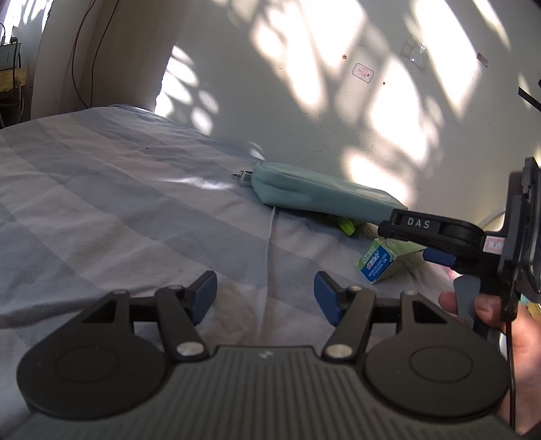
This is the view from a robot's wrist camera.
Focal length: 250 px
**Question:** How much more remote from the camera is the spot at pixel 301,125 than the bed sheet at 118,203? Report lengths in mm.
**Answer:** 216

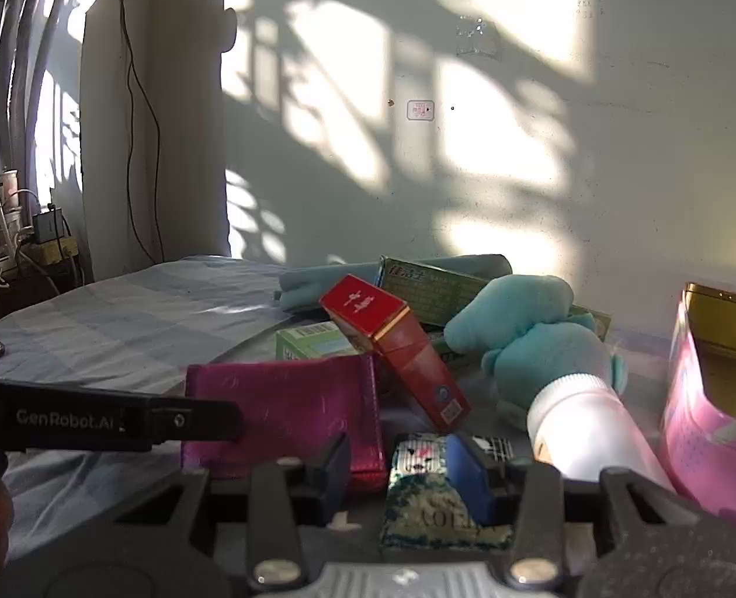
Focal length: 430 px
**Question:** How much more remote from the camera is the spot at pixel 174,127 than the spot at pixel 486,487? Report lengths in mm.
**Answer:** 599

